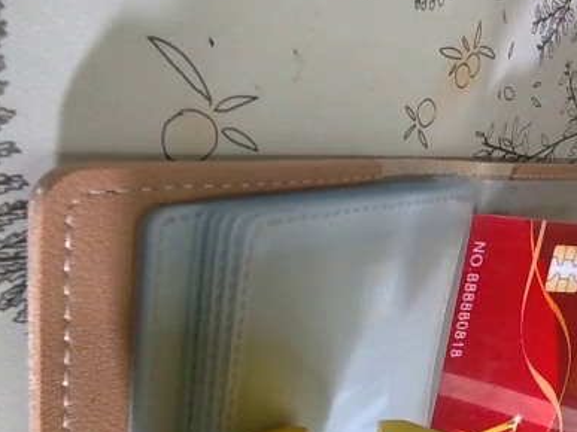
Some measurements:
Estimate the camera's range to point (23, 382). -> 74 mm.
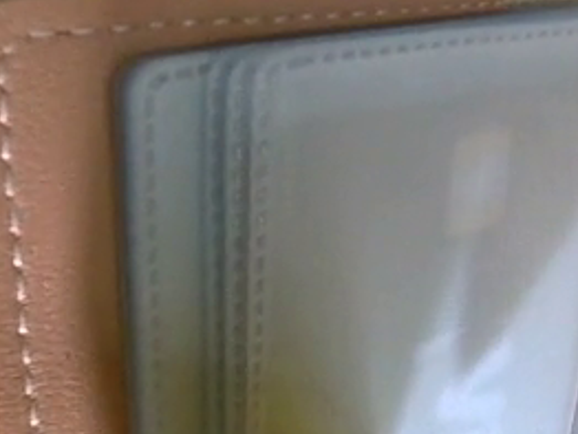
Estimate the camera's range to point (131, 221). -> 74 mm.
